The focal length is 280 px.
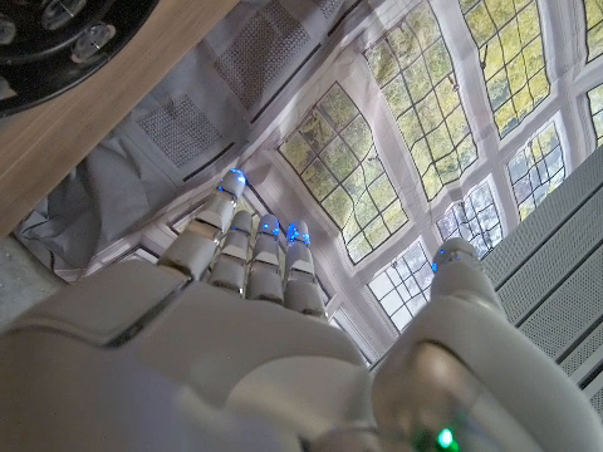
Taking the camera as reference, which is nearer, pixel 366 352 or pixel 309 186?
pixel 309 186

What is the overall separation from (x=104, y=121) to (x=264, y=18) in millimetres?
327

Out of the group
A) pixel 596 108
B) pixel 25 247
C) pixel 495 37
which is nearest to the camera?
pixel 25 247

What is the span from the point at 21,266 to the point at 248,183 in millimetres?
445

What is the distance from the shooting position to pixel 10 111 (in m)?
0.197

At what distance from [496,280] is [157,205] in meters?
1.646

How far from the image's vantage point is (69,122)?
1.230ft

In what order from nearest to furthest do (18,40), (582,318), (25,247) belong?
(18,40) → (25,247) → (582,318)

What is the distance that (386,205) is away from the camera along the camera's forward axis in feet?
2.088

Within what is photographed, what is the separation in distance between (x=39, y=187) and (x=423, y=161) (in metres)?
0.734

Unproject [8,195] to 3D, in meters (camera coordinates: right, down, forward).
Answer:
(-0.420, -0.040, 0.392)

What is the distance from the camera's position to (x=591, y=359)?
105.0 centimetres

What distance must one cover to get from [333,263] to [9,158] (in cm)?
52.2

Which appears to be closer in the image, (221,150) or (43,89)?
(43,89)

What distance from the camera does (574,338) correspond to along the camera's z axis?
3.629 feet

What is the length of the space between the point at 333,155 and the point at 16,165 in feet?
1.548

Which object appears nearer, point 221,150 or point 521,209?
point 221,150

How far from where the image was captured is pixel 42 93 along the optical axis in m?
0.213

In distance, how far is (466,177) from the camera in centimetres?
68.7

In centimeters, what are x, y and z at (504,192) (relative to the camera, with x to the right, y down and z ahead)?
(52.7, -7.9, 73.7)

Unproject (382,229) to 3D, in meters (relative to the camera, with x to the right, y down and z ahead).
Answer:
(0.189, 0.008, 0.654)

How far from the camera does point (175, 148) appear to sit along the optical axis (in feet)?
1.796

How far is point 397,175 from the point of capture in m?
0.619
